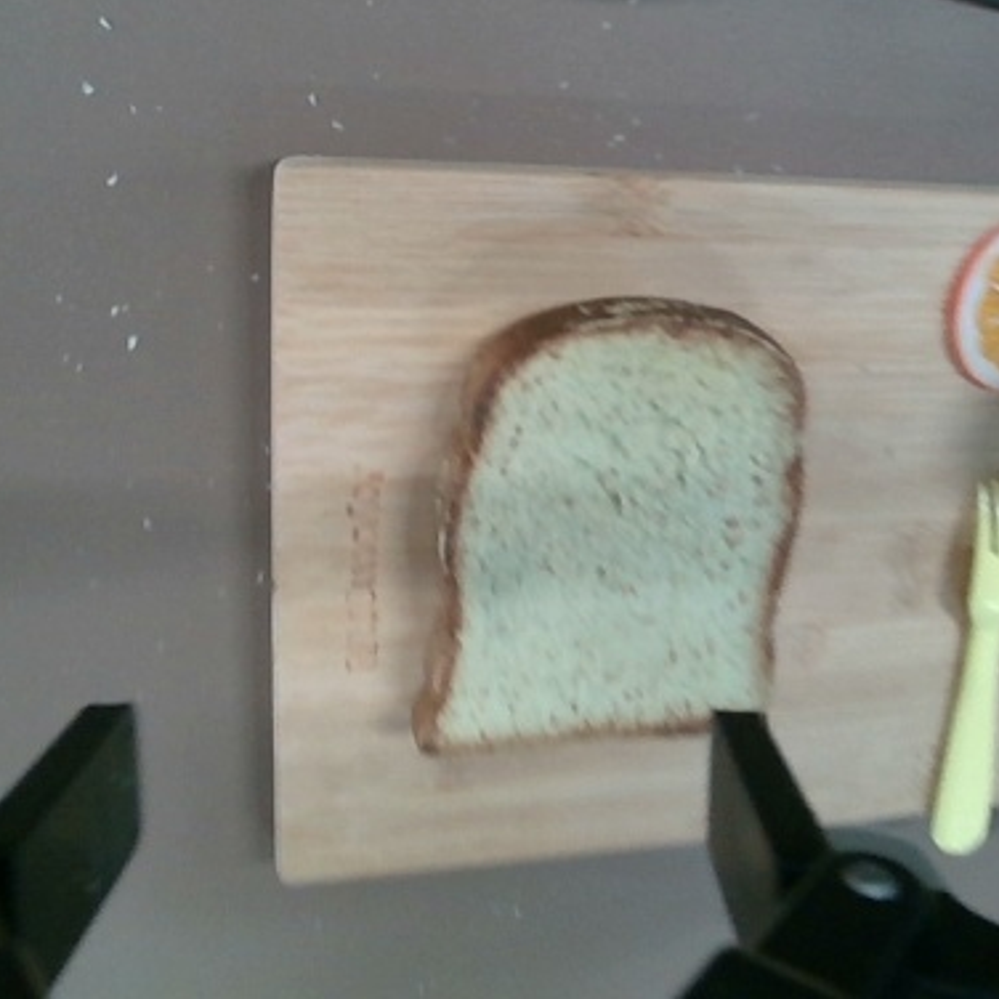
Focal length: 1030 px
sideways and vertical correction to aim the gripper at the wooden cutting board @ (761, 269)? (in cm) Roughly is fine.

9 cm right; 7 cm up.

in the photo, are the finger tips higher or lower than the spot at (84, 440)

Lower.

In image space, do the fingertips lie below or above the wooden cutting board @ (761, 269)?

Below.

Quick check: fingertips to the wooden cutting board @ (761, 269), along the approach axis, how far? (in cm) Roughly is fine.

Approximately 15 cm.

